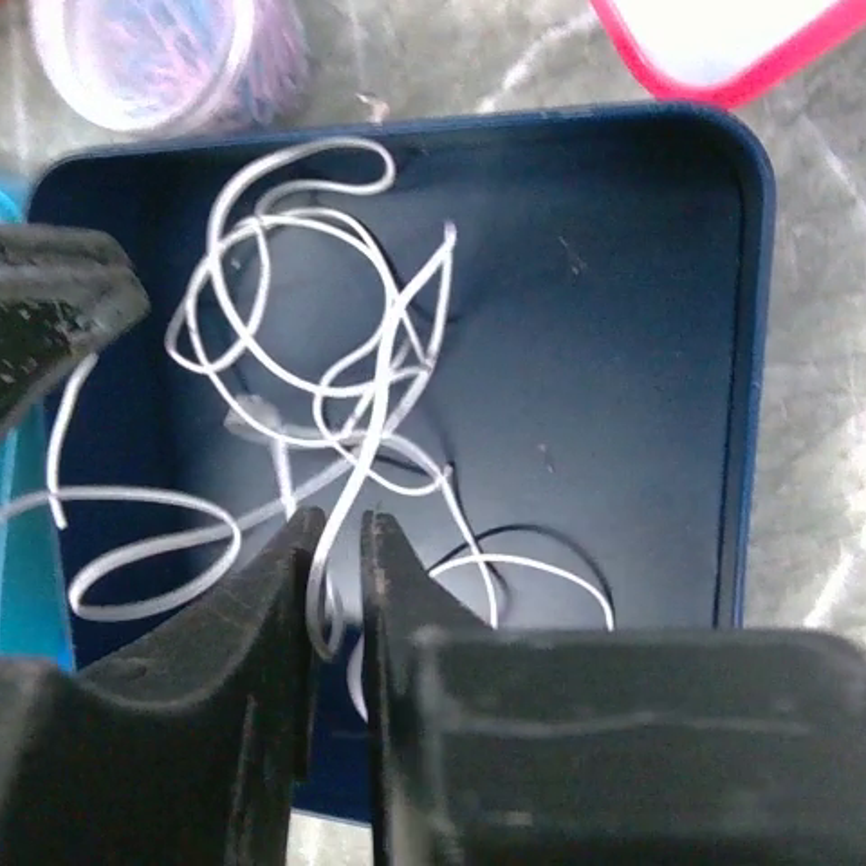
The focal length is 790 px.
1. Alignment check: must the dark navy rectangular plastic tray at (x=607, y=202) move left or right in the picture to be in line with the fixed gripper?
left
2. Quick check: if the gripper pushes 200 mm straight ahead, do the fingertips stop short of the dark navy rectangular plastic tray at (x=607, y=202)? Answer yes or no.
No
